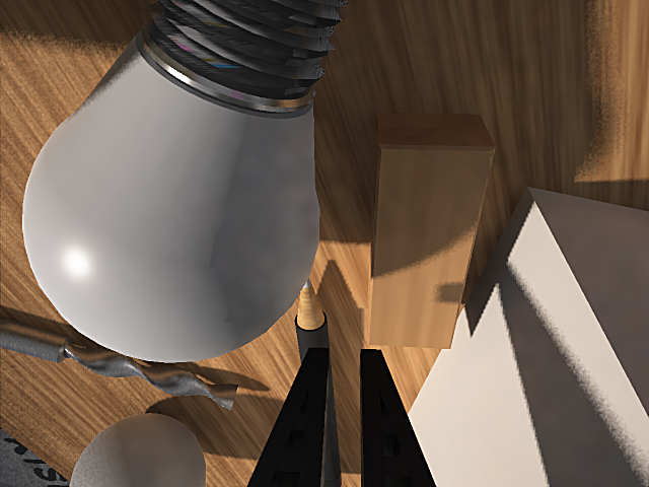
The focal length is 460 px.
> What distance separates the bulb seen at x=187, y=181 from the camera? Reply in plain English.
It's roughly 5.9 centimeters from the lens.
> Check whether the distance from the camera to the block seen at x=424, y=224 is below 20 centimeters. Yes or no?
yes
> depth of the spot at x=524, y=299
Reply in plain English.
Approximately 9.2 centimeters.
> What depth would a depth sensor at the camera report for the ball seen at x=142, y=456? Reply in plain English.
Depth: 14.2 centimeters.
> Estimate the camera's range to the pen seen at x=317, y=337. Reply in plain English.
It's 12.5 centimeters away.
